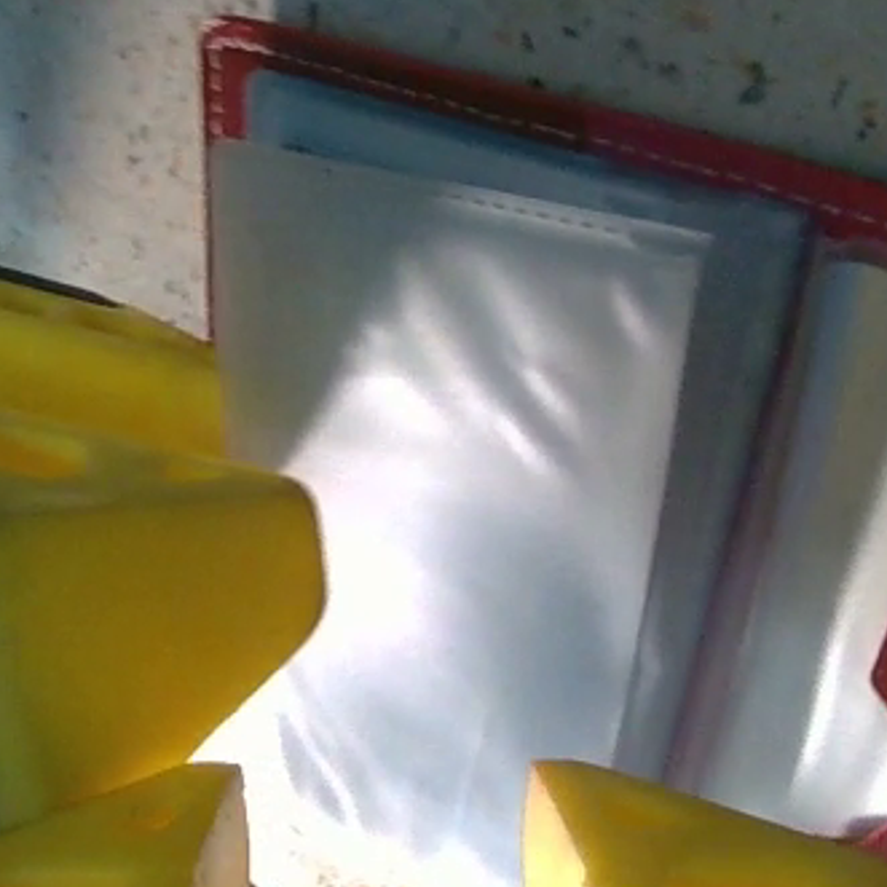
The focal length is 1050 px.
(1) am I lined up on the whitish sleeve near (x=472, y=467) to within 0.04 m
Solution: Yep
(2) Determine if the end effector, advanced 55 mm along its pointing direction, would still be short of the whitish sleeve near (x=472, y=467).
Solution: Nope
